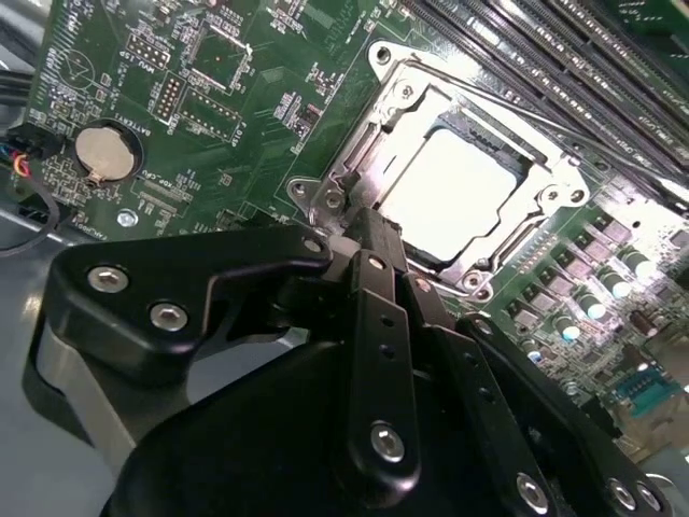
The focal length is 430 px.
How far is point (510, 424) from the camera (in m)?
0.078
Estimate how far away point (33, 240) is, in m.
0.149
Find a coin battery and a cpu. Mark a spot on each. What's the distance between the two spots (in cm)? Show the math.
Coin battery: at (103, 151), depth ≈ 15.2 cm
Cpu: at (447, 194), depth ≈ 16.1 cm
Difference in the image plane ≈ 12.6 cm
Depth difference = 16.1 - 15.2 = 0.9 cm
Total distance = sqrt(difference in the image plane^2 + depth difference^2) = sqrt(12.6^2 + 0.9^2) = 12.6 cm
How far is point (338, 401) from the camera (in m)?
0.072
